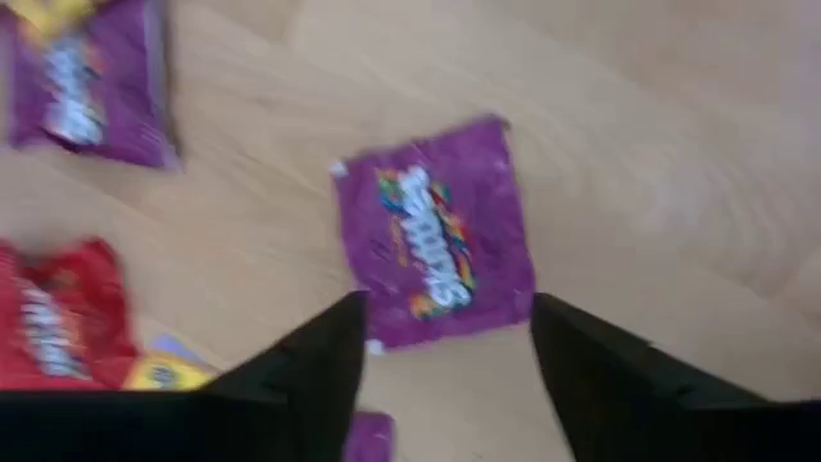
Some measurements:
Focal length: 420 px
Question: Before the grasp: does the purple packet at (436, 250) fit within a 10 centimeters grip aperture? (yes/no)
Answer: Yes.

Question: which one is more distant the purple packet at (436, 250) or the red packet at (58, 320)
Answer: The red packet.

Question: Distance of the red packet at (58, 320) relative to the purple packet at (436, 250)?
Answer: 17.6 centimeters.

